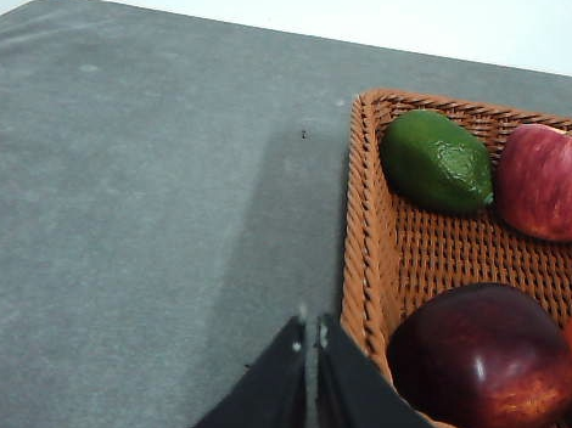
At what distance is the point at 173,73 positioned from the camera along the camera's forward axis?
1.795 feet

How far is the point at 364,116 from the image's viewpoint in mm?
356

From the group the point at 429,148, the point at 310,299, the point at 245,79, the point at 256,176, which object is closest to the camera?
the point at 310,299

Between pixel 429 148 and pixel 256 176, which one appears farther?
pixel 256 176

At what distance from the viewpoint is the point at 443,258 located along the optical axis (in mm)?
328

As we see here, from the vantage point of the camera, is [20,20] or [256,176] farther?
[20,20]

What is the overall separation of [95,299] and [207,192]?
0.117 m

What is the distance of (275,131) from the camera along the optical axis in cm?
46.8

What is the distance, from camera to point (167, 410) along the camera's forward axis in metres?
0.240

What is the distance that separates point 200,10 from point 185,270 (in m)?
0.493

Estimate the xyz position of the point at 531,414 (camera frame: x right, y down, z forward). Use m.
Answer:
(0.086, 0.070, 0.192)

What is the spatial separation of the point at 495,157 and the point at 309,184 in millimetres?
139

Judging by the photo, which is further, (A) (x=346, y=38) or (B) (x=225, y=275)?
(A) (x=346, y=38)

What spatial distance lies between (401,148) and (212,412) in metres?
0.294

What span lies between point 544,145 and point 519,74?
40.7cm

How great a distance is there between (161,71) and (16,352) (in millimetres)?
355

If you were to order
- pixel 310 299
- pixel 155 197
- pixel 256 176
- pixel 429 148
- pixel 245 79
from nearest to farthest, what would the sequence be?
pixel 310 299 → pixel 429 148 → pixel 155 197 → pixel 256 176 → pixel 245 79

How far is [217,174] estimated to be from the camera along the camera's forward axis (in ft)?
1.315

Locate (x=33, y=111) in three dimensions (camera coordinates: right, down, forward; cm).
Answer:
(-19.8, -8.1, 44.8)

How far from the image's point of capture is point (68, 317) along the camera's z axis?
0.277 meters

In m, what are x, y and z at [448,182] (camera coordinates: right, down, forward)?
(0.102, -0.019, 0.341)

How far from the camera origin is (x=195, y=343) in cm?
27.2

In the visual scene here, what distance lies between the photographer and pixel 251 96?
0.522 meters
